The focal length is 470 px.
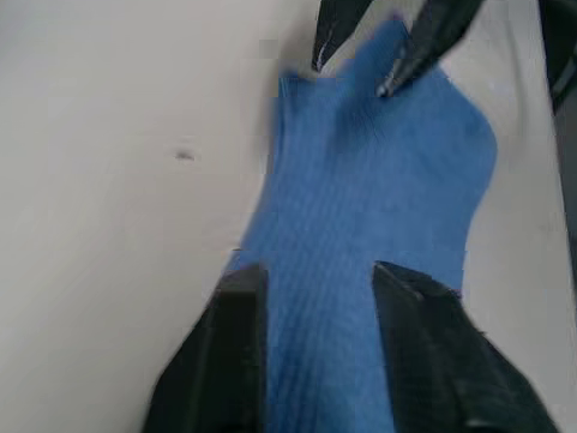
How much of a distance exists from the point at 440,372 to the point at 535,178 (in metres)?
0.213

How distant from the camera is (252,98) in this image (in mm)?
234

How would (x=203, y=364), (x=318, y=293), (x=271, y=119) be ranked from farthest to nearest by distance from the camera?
(x=271, y=119) → (x=318, y=293) → (x=203, y=364)

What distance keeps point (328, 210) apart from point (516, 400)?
5.12 inches

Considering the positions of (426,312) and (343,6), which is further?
(343,6)

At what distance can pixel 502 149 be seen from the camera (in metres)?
0.253

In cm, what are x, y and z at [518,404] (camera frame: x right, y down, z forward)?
(3.0, 2.4, 6.1)

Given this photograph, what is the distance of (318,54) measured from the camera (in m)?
0.184

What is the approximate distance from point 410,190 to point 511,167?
0.247 feet

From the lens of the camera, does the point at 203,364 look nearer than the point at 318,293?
Yes

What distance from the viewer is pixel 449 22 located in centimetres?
17.1

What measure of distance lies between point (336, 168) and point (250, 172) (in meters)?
0.037

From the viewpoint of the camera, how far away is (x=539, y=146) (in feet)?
0.862

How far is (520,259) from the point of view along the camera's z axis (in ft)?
0.671

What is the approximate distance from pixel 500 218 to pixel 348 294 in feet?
0.319

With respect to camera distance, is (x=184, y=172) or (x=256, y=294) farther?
(x=184, y=172)

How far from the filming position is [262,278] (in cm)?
8.8

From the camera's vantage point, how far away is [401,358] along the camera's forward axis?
0.079 meters

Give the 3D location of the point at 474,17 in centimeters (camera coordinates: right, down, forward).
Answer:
(6.7, -7.2, 17.4)

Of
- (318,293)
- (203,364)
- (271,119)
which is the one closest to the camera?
(203,364)

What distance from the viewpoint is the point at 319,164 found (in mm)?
202

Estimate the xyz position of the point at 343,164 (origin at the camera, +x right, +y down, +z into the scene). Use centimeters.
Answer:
(2.3, -2.2, 20.4)

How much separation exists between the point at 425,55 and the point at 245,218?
90 millimetres
